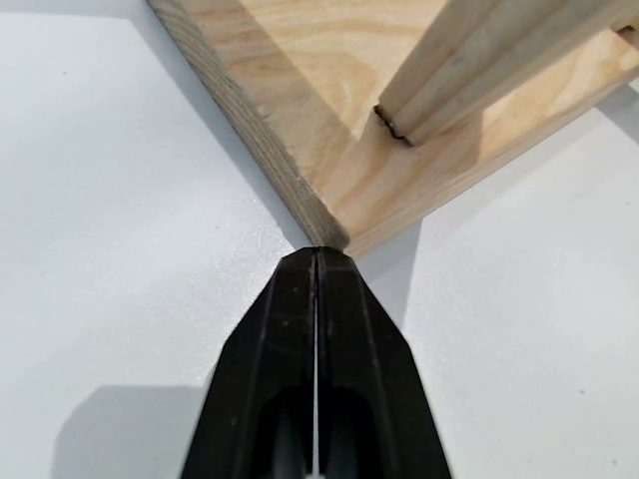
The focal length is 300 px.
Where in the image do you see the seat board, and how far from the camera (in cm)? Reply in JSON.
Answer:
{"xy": [301, 111], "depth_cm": 9.5}

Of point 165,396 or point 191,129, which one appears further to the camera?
point 191,129

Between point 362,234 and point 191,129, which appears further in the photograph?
point 191,129

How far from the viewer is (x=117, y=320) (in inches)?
3.40

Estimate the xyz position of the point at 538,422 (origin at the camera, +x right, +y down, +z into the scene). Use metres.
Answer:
(0.069, 0.054, 0.094)

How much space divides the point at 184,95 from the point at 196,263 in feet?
0.230

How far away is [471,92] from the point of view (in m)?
0.075

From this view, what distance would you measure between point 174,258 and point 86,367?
36 millimetres

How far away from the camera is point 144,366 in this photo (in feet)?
0.272

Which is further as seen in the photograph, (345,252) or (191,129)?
(191,129)

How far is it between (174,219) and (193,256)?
1.5 cm

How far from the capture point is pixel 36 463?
0.228 feet

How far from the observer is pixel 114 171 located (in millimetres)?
102

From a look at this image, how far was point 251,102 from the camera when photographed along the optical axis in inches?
3.66

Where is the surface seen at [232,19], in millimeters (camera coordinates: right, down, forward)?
(-30, -80, 106)

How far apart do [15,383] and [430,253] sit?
0.418 feet

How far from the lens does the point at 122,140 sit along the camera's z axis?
10.7 cm

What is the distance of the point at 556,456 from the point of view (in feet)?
0.299
